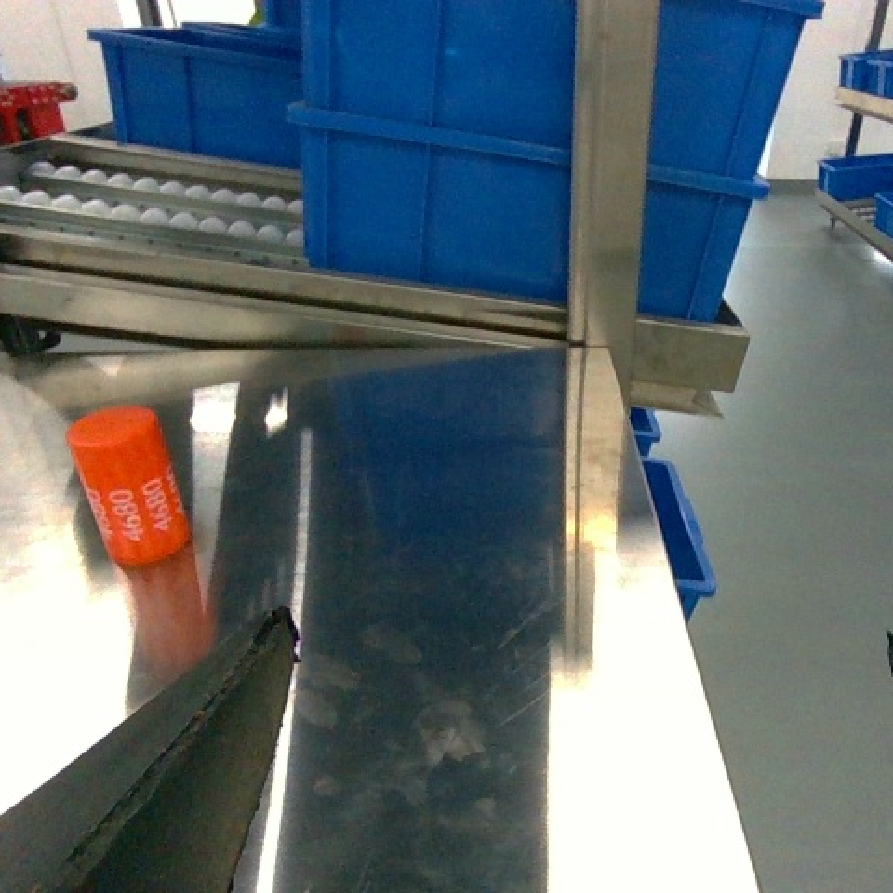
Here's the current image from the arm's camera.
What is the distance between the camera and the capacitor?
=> 41.1 cm
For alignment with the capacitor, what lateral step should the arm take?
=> 23.1 cm left
